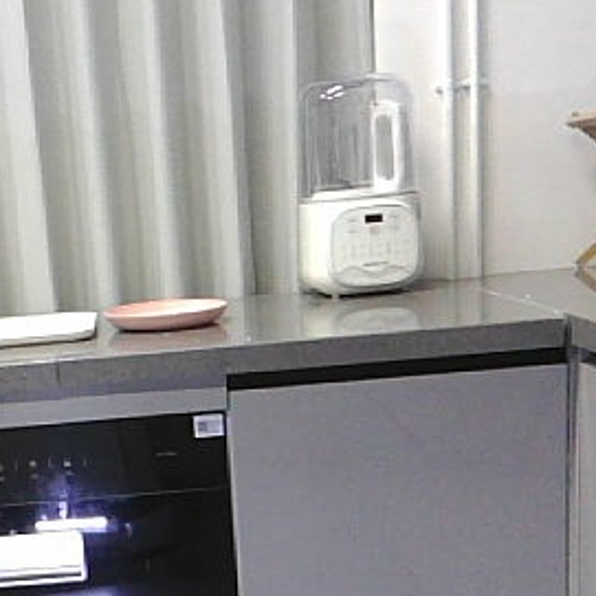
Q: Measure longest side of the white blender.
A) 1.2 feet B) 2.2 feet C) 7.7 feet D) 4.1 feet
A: A
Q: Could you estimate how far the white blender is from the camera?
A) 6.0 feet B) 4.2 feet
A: A
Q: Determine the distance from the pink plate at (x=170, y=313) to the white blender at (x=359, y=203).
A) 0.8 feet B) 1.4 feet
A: B
